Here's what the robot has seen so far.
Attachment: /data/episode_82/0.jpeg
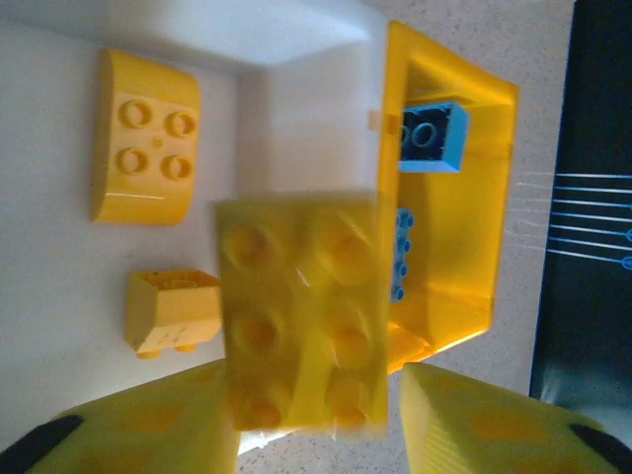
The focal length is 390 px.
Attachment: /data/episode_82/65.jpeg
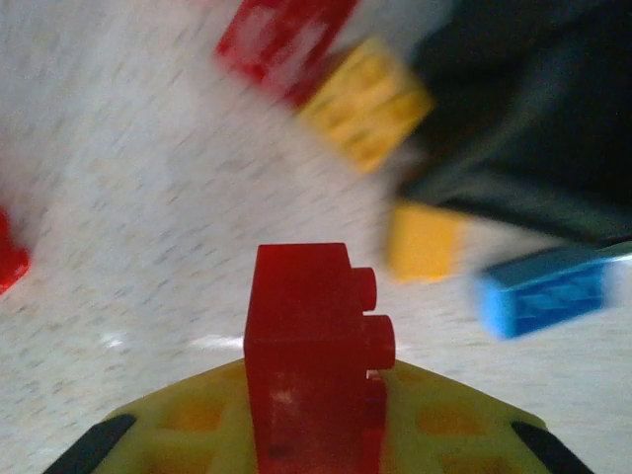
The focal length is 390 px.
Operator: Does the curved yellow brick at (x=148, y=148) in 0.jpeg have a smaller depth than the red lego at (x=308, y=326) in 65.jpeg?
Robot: no
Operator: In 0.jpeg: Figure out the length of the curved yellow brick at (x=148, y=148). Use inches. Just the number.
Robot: 2.3
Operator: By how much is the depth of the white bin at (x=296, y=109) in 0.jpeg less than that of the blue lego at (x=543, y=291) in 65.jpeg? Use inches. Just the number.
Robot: 1.5
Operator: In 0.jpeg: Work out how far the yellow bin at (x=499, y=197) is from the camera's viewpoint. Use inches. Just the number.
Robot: 8.5
